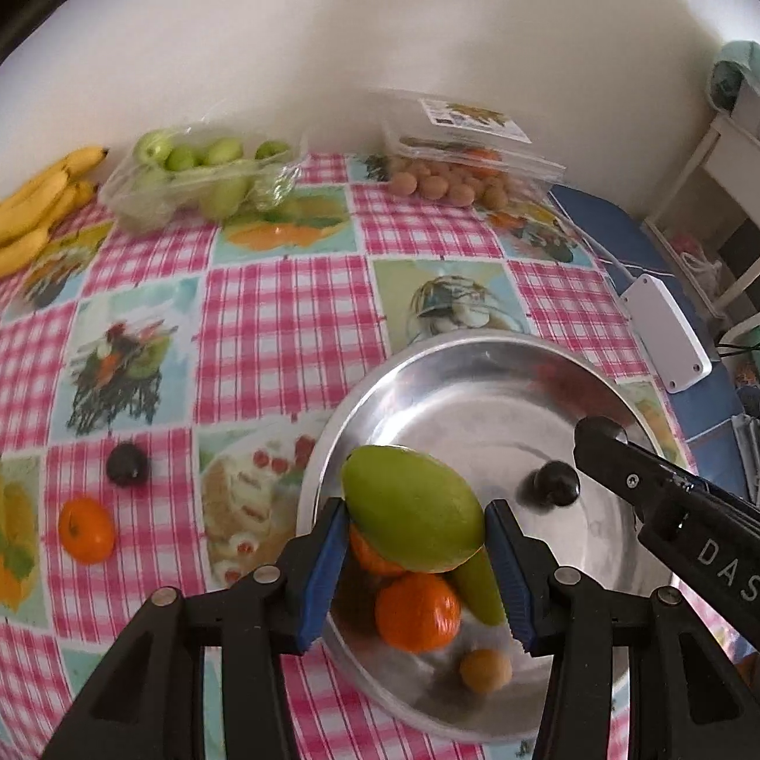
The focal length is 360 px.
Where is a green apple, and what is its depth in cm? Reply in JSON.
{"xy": [223, 151], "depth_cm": 23.6}
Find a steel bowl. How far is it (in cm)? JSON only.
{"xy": [495, 404], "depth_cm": 22.0}
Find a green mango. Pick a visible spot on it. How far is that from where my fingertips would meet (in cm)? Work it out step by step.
Where the fingertips would meet: at (412, 505), depth: about 13.1 cm
Green mango: at (411, 505), depth: about 10.3 cm
Forward = object depth - fingertip depth = 10.3 - 13.1 = -2.8 cm
Right of the fingertips: about 0.0 cm
Down from the fingertips: about -0.7 cm
Distance = sqrt(forward^2 + right^2 + down^2) = sqrt((-2.8)^2 + 0.0^2 + (-0.7)^2) = 2.9 cm
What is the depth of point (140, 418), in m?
0.17
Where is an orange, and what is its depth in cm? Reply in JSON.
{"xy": [417, 613], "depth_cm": 13.4}
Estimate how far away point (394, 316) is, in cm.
23.4
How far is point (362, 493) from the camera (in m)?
0.11
